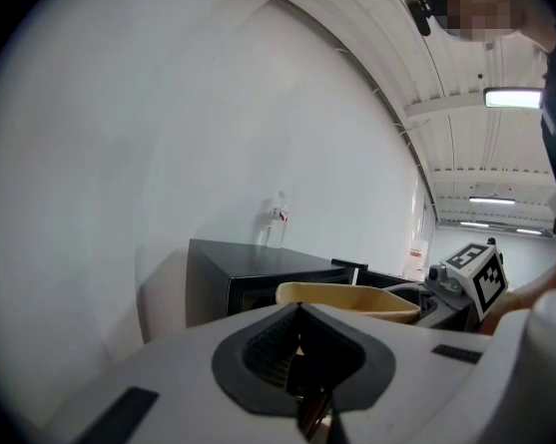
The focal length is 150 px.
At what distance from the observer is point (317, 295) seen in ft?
0.675

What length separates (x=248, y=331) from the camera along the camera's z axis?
63mm

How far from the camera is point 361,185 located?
99.7 centimetres

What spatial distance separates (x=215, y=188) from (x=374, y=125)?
147.9 centimetres

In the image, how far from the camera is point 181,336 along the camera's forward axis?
54 millimetres

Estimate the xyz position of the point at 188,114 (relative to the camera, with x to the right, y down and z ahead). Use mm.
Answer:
(-319, -374, 431)

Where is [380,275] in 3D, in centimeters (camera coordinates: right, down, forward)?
(26.8, 14.1, 32.6)

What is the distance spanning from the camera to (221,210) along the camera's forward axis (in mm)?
532

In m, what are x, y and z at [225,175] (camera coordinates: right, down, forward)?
(-0.193, -0.170, 0.530)

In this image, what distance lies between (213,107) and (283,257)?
0.589 m

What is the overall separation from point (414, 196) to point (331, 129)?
2.217 m

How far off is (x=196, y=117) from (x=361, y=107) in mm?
1273

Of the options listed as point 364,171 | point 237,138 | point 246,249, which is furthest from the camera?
point 364,171

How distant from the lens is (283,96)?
0.624 m

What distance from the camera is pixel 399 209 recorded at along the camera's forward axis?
1489mm

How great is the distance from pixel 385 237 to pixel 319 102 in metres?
1.349

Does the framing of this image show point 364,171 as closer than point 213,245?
No

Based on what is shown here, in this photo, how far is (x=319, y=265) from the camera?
1.108ft

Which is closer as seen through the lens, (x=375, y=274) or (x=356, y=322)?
(x=356, y=322)

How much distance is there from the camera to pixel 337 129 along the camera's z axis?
834mm

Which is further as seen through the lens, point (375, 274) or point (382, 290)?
point (375, 274)

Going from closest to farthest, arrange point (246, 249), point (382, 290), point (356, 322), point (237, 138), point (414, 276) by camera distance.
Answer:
point (356, 322), point (382, 290), point (246, 249), point (237, 138), point (414, 276)

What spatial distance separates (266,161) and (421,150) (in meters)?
2.705
